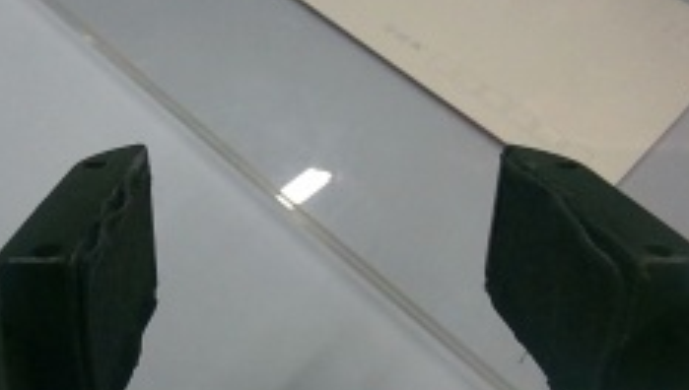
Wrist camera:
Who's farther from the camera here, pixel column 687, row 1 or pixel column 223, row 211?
Pixel column 687, row 1.

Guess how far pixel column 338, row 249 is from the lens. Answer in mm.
Approx. 165 millimeters.

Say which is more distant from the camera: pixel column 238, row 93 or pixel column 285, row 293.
Pixel column 238, row 93.

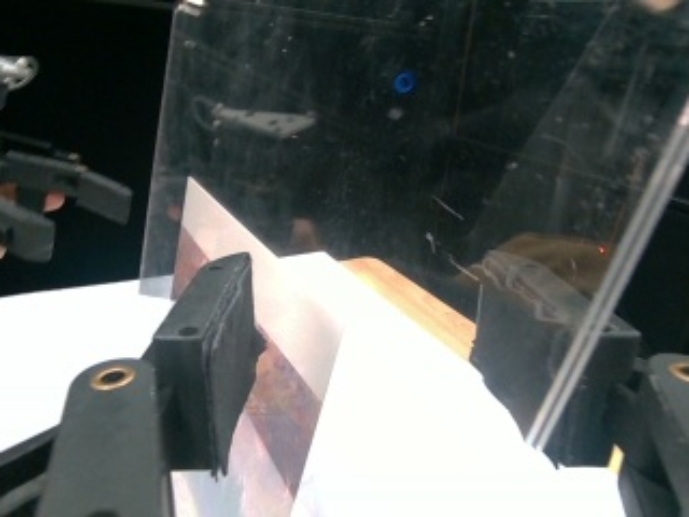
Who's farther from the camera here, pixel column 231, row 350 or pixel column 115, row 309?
Pixel column 115, row 309.

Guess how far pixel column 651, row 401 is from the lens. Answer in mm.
Approx. 64 millimeters.

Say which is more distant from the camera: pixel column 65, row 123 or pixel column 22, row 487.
Pixel column 65, row 123.

